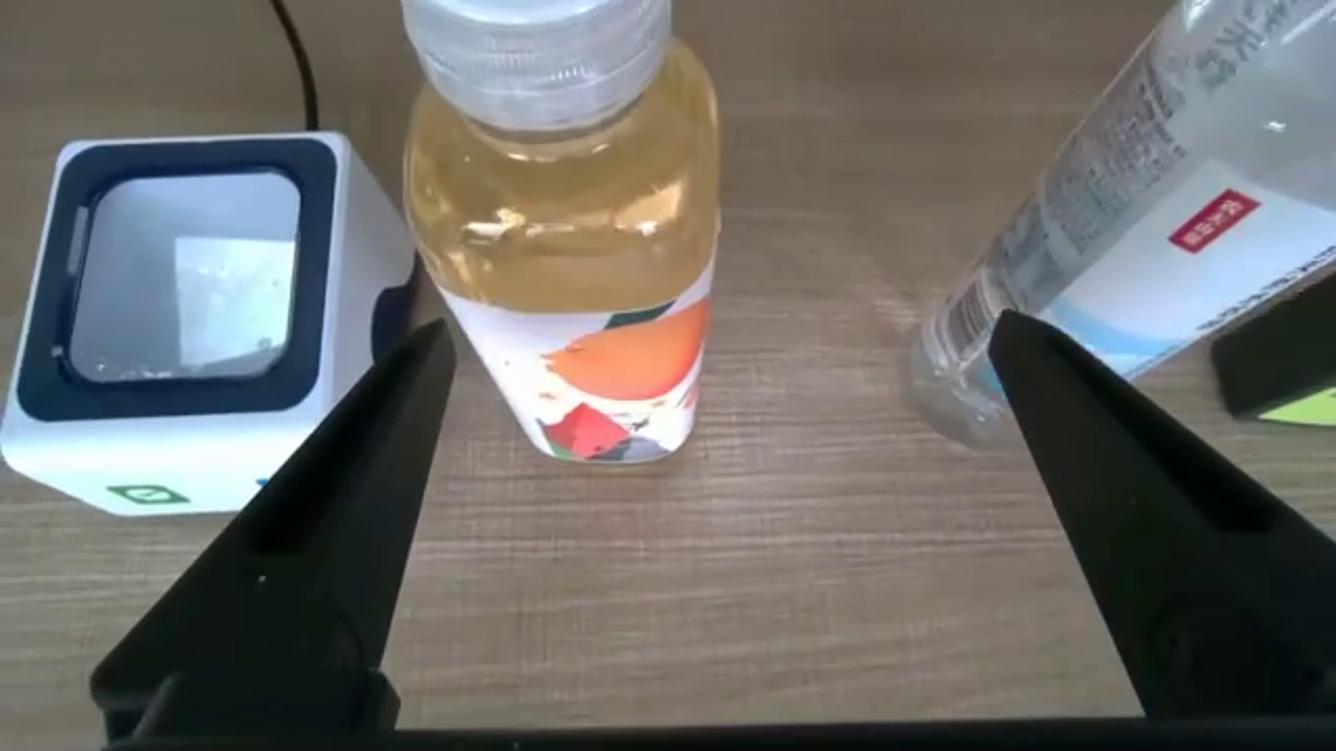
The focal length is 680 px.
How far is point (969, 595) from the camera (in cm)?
23.5
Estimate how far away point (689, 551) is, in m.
0.241
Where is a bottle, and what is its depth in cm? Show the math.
Pixel: (1172, 226)
Edge pixels: (1058, 154), (1250, 308)
Apparent size = √((1250 − 1058)² + (308 − 154)²) = 246 px
Physical size ≈ 5.5 cm
Depth = focal length × physical size / apparent size = 680 × 5.5 / 246 = 15.2 cm
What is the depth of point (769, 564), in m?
0.240
